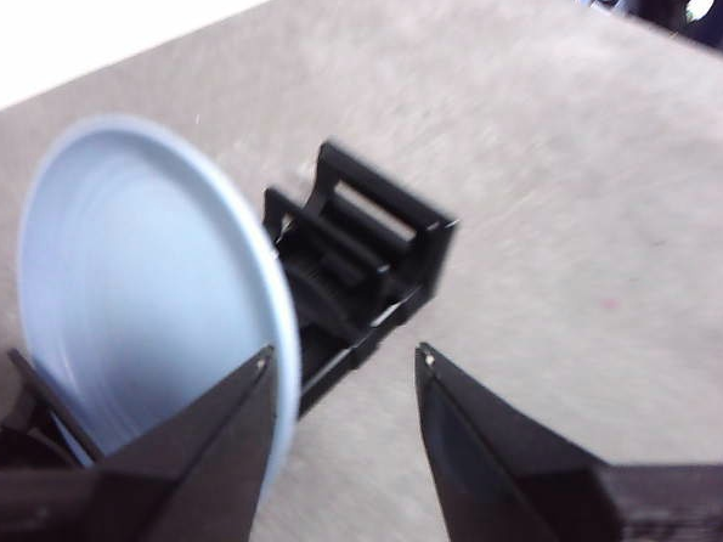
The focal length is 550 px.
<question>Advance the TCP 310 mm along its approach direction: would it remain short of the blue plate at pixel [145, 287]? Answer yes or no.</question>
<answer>no</answer>
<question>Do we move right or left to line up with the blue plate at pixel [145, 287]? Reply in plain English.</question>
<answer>I'd say left.</answer>
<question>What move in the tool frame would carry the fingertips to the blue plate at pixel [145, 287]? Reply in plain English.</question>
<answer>The gripper should go 102 mm left, 44 mm down and 142 mm forward.</answer>
